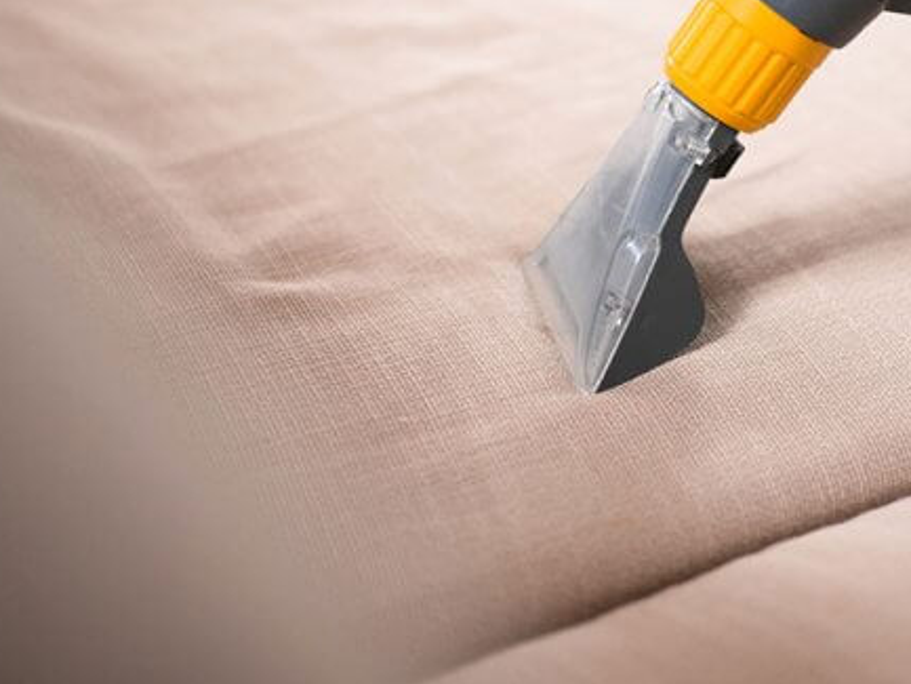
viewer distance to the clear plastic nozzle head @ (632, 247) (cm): 81.6
